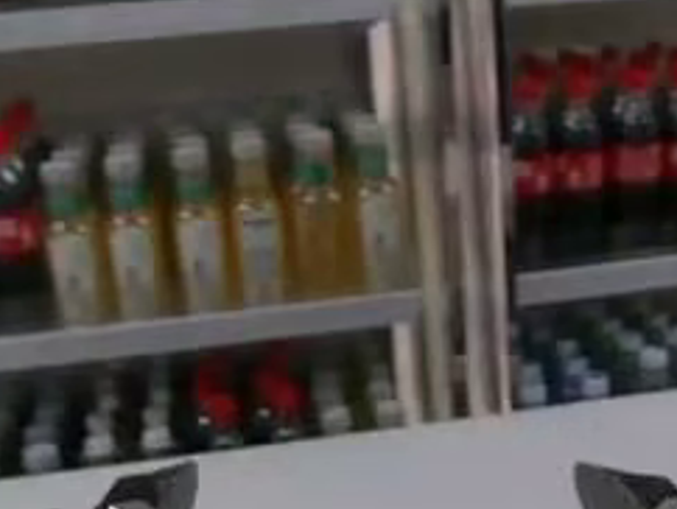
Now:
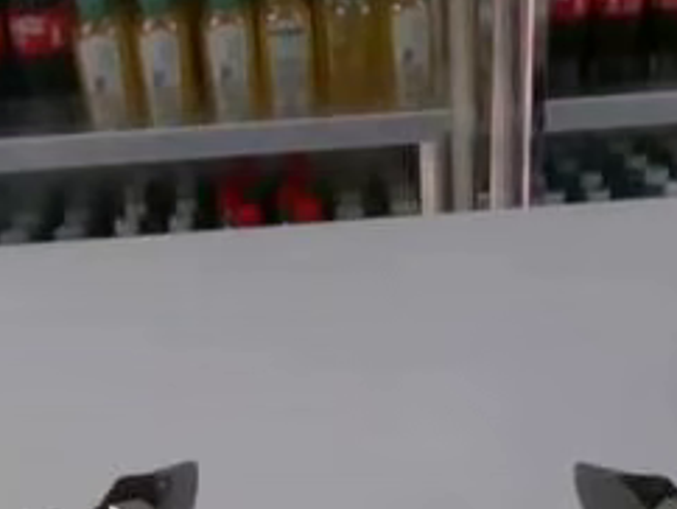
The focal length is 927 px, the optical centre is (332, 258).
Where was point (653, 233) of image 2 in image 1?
[646, 429]
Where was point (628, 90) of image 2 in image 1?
[596, 261]
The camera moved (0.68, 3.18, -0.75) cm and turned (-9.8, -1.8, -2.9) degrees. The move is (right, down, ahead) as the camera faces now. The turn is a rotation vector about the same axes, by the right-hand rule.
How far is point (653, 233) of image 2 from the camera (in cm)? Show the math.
In image 1: (646, 429)
Lens distortion: small
Corrected for the turn = (646, 429) rotated by (9.8, 1.8, 2.9) degrees = (668, 286)
Parallax in y = 286 − 233 = 53 px
Pixels from centre = 286 − 258 = 28 px
Depth = (focal length × move down − pixels from centre × move ahead) / parallax = (927 × 3.18 − 28 × (-0.75)) / 53 = (2947.86 − (-21)) / 53 = 2968.86 / 53 = 56.0 cm
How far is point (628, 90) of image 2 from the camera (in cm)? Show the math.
In image 1: (596, 261)
Lens distortion: small
Corrected for the turn = (596, 261) rotated by (9.8, 1.8, 2.9) degrees = (635, 115)
Parallax in y = 115 − 90 = 25 px
Pixels from centre = 115 − 258 = -143 px
Depth = (focal length × move down − pixels from centre × move ahead) / parallax = (927 × 3.18 − (-143) × (-0.75)) / 25 = (2947.86 − 107.25) / 25 = 2840.61 / 25 = 113.6 cm
